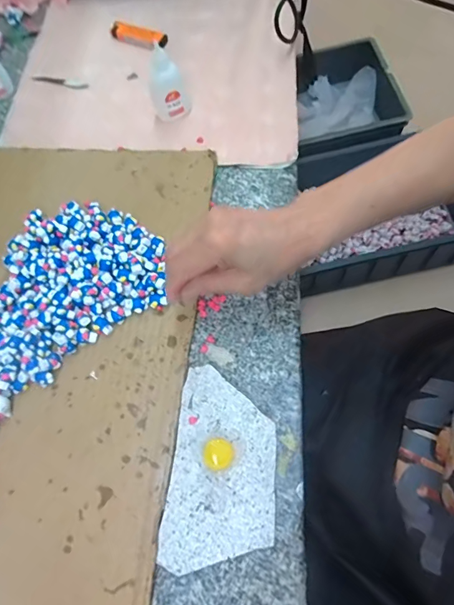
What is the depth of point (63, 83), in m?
0.528
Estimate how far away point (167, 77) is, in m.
0.444
